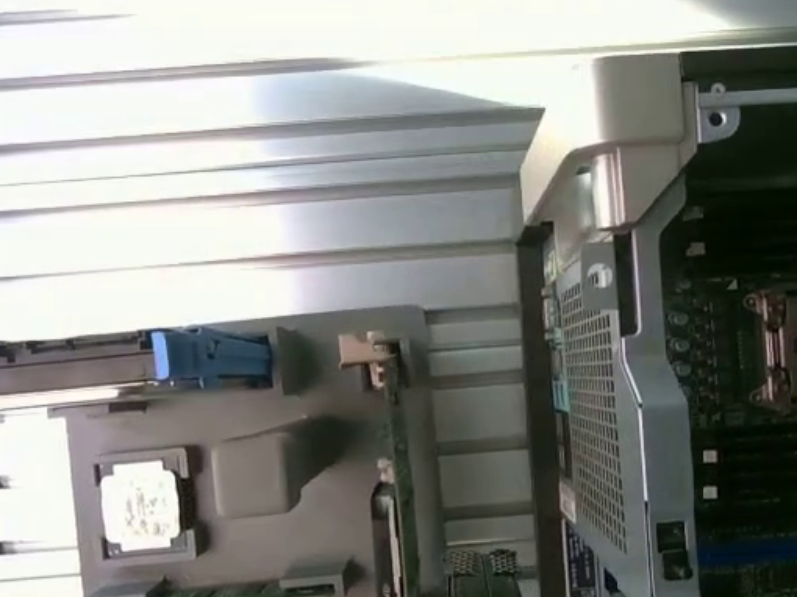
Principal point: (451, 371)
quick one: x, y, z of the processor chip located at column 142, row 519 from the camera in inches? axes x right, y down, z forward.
(-6.9, 3.3, 13.7)

